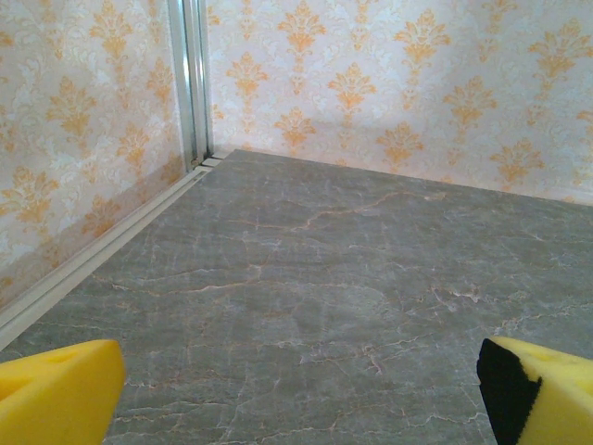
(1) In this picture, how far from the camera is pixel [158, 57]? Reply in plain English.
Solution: From the viewpoint of this photo, pixel [158, 57] is 0.446 m away.
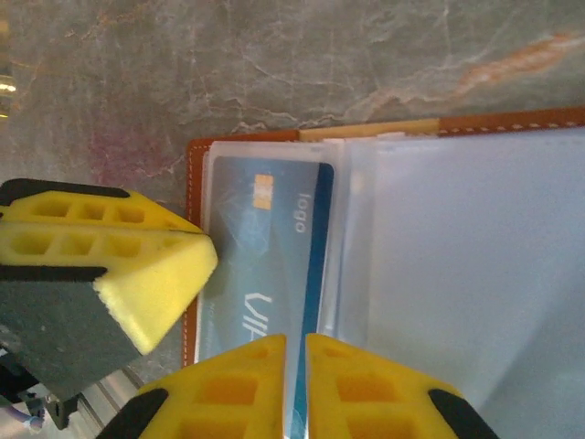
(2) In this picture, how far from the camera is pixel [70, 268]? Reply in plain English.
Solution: From the viewpoint of this photo, pixel [70, 268] is 0.096 m away.
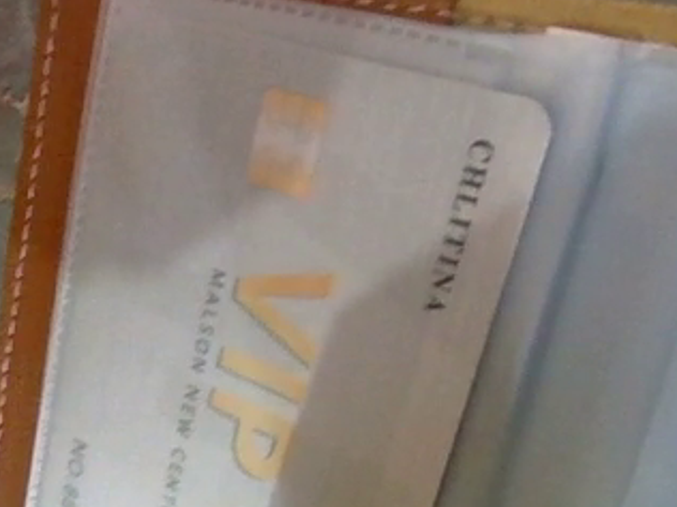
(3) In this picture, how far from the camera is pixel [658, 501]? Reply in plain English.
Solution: From the viewpoint of this photo, pixel [658, 501] is 0.078 m away.
